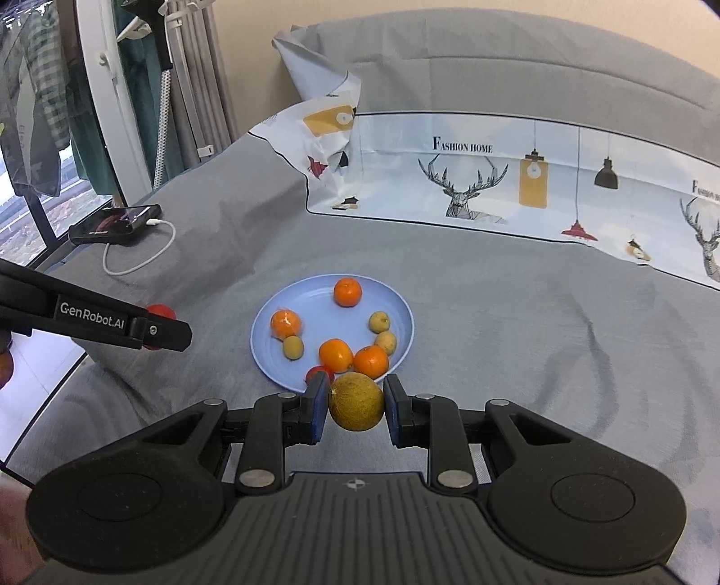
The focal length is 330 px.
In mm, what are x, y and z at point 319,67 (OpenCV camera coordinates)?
(-85, -526, 623)

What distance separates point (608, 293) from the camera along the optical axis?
0.418 meters

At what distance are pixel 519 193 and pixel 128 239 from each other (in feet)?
2.285

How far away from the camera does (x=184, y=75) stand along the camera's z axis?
2.150 feet

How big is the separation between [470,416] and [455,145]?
67.1 centimetres

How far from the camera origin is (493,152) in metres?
0.607

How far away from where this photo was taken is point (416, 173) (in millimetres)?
694

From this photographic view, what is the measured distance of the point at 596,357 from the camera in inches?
13.40

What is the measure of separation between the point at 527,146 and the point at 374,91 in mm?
343

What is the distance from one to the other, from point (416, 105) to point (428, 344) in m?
0.513

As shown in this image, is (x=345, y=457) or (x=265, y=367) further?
(x=265, y=367)

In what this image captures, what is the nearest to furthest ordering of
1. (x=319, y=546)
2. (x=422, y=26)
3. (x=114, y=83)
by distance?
(x=319, y=546)
(x=422, y=26)
(x=114, y=83)

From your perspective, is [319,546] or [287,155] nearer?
[319,546]

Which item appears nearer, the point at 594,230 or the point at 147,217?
the point at 147,217

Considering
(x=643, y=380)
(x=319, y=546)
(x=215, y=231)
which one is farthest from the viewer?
(x=215, y=231)

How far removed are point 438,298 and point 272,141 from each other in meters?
0.432

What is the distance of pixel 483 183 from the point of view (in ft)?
2.121

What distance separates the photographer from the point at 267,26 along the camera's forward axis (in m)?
0.741

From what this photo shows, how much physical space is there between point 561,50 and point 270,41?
80.6 cm

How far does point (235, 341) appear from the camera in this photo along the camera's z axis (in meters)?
0.423

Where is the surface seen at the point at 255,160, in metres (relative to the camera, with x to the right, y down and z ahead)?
(-0.182, -0.252, 0.545)

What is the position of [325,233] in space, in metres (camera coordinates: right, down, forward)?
(-0.059, -0.126, 0.612)

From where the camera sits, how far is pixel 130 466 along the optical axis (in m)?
0.052
